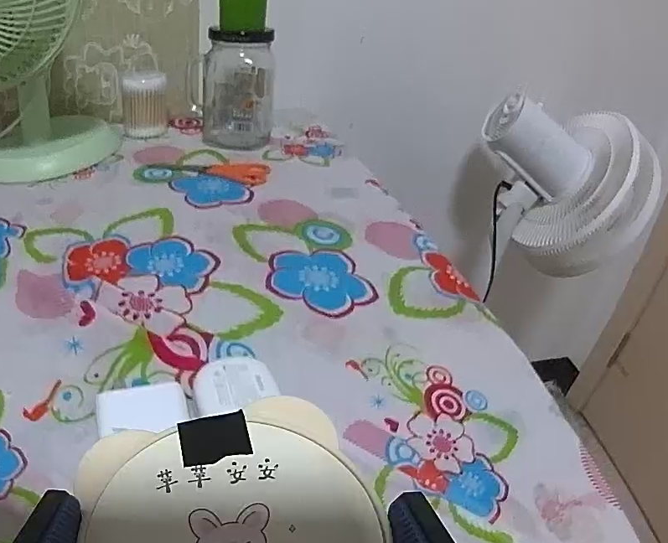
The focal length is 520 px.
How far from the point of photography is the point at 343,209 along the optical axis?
483mm

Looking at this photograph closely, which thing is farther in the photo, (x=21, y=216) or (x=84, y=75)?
(x=84, y=75)

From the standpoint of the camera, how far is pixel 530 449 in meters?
0.279

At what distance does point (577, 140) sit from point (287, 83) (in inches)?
17.33

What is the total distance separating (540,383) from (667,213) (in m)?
0.995

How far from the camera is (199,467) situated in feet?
0.375

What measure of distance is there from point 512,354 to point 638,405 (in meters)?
1.081

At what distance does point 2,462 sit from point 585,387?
56.57 inches

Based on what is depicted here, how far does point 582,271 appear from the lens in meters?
0.699

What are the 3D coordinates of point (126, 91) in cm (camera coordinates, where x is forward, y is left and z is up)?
(56.0, 23.6, 22.5)

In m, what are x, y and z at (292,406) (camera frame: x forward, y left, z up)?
(0.135, 0.011, -0.036)

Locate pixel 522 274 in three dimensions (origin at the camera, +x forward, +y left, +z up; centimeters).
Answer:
(109.1, -41.7, 0.7)

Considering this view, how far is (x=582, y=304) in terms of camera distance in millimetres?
1215

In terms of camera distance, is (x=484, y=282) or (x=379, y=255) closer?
(x=379, y=255)

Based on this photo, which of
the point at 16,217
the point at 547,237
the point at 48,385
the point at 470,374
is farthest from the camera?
the point at 547,237

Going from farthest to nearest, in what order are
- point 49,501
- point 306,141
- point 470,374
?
point 306,141 → point 470,374 → point 49,501

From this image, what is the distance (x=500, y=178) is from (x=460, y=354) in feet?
2.170

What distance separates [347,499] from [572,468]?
0.727 ft

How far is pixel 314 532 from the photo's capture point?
105mm

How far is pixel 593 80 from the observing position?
84.7 cm

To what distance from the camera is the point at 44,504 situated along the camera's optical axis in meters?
0.089

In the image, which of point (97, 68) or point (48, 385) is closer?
point (48, 385)

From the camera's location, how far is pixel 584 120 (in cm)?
74.9
